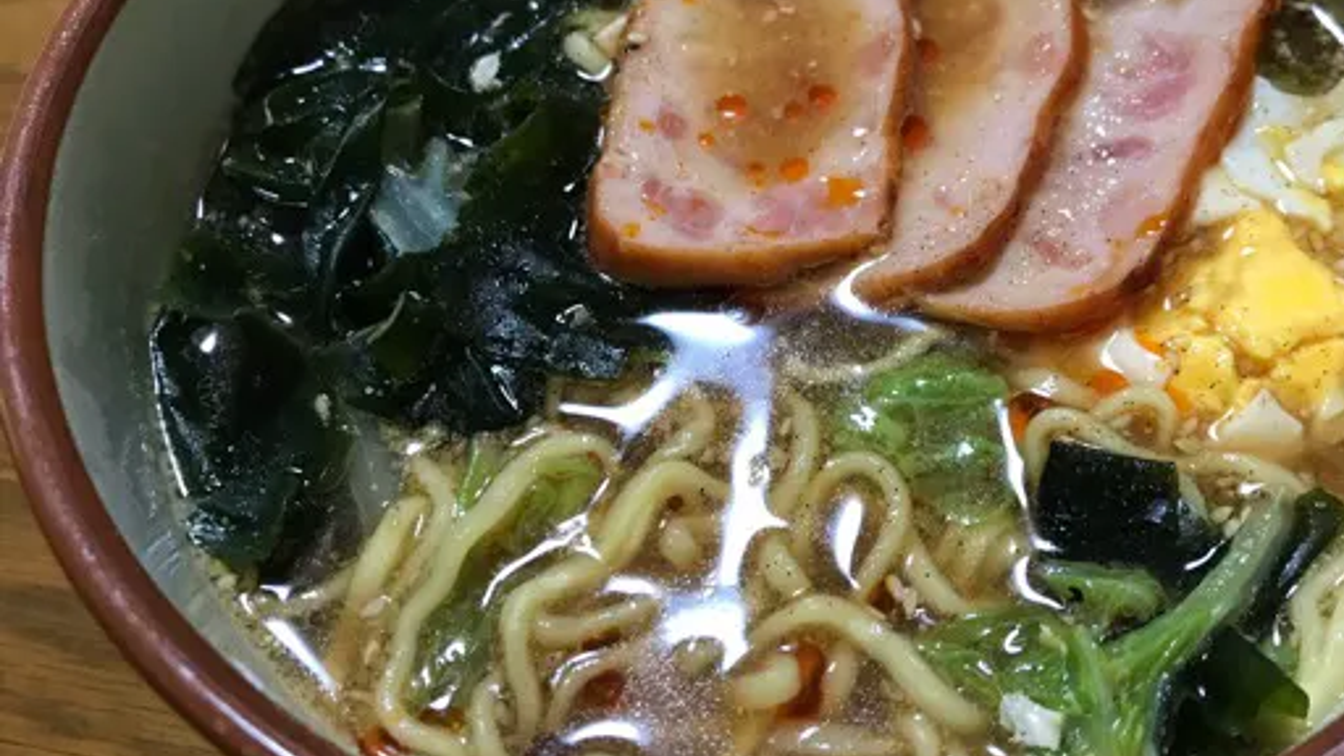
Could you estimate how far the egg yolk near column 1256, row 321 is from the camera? Roughly 30.0 cm.
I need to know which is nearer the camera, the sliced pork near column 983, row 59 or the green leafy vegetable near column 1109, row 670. The green leafy vegetable.
